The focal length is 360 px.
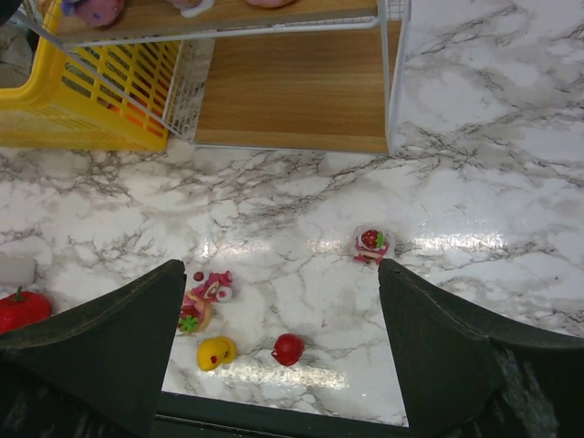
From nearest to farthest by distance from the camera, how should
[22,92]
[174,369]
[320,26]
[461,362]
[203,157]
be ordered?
1. [461,362]
2. [320,26]
3. [22,92]
4. [174,369]
5. [203,157]

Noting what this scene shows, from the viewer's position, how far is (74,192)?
24.23 inches

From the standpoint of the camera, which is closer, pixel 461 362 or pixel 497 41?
pixel 461 362

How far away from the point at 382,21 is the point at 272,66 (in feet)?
1.05

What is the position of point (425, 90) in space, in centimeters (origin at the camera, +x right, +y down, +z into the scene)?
(17.3, -17.2, 46.9)

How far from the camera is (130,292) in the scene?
106 mm

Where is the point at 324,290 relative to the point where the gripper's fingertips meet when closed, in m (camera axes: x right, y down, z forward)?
(0.045, 0.070, 0.313)

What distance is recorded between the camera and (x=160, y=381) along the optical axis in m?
0.12

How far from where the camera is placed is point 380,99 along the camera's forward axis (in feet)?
1.54

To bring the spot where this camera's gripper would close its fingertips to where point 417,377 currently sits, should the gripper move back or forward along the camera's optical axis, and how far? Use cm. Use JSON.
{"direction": "back", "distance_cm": 4.6}

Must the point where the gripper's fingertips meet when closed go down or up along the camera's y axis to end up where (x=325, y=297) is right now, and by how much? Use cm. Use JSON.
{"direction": "down", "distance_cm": 7.9}

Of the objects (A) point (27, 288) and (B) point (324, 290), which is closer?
(B) point (324, 290)

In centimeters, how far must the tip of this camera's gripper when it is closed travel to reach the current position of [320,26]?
18.8

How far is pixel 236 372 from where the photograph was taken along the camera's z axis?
1.564 feet

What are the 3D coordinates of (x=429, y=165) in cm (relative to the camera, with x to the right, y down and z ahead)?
(17.1, -7.0, 45.1)

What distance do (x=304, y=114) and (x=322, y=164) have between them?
0.248ft

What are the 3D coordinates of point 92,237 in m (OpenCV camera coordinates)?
(-0.333, 0.028, 0.587)

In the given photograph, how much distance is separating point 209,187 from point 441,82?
35.3 centimetres

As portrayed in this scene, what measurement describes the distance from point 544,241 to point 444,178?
0.424 feet

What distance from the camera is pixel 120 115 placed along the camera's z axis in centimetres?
45.8

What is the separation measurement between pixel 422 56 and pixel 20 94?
0.47m

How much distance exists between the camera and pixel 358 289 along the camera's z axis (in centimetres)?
45.0

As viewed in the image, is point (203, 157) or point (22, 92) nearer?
point (22, 92)

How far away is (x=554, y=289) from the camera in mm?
389

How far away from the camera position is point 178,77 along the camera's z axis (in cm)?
55.4

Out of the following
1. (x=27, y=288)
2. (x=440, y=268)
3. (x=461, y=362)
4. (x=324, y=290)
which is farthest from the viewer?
(x=27, y=288)

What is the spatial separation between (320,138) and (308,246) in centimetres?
14.8
